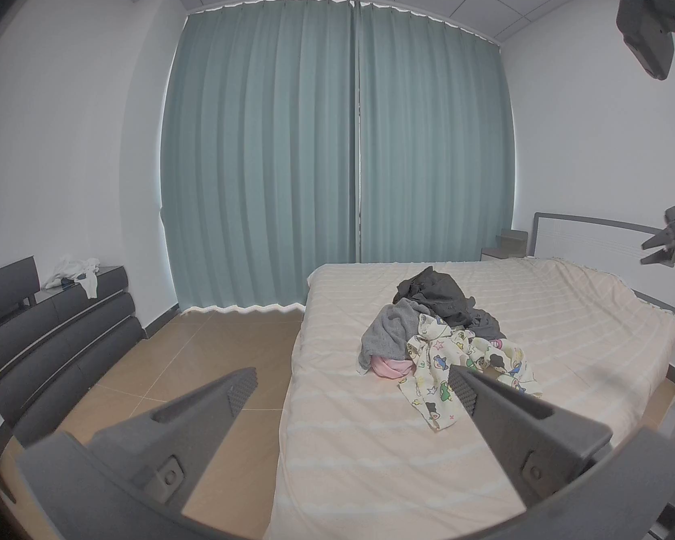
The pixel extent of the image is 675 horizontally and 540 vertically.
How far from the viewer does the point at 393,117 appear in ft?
4.671

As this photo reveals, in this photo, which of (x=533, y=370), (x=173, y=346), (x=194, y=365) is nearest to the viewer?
(x=533, y=370)

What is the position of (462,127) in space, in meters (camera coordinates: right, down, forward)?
(1.128, -1.315, 1.477)

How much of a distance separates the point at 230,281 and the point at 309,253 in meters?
0.730

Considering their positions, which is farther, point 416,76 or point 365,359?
point 416,76

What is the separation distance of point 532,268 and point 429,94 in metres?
1.681

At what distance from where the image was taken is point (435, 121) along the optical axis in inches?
57.18

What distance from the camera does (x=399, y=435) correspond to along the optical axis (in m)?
0.292

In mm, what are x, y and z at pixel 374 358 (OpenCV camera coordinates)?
(84, 205, 458)

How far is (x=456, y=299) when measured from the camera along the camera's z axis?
20.91 inches

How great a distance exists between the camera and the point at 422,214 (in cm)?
167.7

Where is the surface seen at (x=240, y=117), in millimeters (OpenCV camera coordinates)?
(-773, -1171, 1323)

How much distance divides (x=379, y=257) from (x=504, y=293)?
3.371ft

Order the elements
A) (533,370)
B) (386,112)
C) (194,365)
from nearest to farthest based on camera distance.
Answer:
(533,370) < (194,365) < (386,112)

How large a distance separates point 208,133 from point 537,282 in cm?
254.4

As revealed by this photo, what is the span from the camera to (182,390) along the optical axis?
33.72 inches

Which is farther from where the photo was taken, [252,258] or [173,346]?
[252,258]

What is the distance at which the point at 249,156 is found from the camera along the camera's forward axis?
142.5 centimetres

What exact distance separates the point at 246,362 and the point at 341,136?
5.534 ft

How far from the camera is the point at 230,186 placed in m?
1.474

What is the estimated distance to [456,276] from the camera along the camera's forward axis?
1150mm

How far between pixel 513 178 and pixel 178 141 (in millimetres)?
3165

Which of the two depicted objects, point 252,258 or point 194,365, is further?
point 252,258
